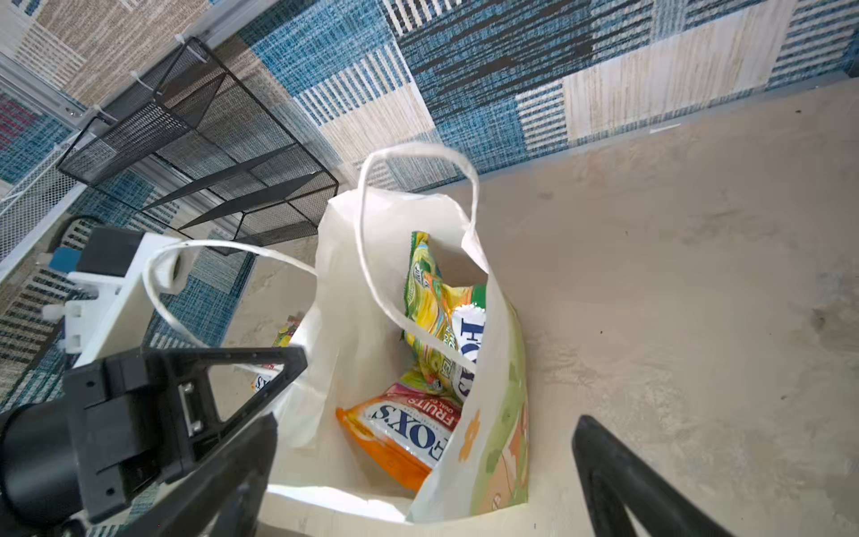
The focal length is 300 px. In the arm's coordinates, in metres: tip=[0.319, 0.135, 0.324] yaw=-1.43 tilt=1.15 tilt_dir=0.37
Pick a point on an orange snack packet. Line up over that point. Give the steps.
Orange snack packet: pixel (401, 426)
Spot straight below the gripper: (552, 479)
Gap right in the image ≈ -0.084 m
Gap up in the image ≈ 0.029 m
Image right, in the arm's axes = (cos(yaw), sin(yaw)) = (cos(-1.43), sin(-1.43)) = (0.140, -0.990)
Image up, in the arm's axes = (-sin(yaw), cos(yaw)) = (0.990, 0.140)
Move = gap right × image right + gap up × image up = -0.084 × (0.140, -0.990) + 0.029 × (0.990, 0.140) = (0.017, 0.087) m
Target = tip + move = (0.319, 0.135) + (0.017, 0.087) = (0.336, 0.222) m
Length of the move = √(0.017² + 0.087²) = 0.089 m
Lined up before moving (within 0.02 m)? 0.089 ≥ 0.02, so no
